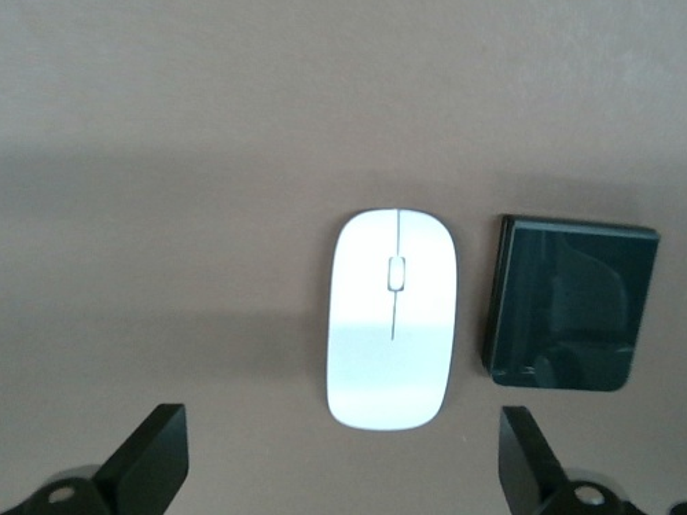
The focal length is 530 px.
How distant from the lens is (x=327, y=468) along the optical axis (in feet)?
0.936

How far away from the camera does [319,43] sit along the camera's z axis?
0.229 m

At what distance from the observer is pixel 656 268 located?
255 mm

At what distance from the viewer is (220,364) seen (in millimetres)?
270

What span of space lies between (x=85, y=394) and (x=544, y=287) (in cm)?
23.0

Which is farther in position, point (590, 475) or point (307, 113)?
point (590, 475)

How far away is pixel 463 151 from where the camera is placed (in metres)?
0.241

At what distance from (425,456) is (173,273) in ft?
0.523

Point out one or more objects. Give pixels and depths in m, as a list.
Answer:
- black phone (575, 304): 0.246 m
- white mouse (390, 319): 0.237 m

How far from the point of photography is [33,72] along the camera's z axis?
9.16 inches

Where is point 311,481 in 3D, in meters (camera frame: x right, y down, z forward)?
(-0.017, 0.118, 0.287)

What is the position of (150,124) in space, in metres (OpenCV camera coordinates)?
(-0.085, -0.059, 0.238)

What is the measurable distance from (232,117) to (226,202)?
3.9 centimetres

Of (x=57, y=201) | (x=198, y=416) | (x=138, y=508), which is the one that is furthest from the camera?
(x=198, y=416)

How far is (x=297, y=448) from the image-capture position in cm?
28.2

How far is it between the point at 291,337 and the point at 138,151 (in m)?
0.112

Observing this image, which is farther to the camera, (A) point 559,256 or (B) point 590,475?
(B) point 590,475

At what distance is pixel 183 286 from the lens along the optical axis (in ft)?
0.849
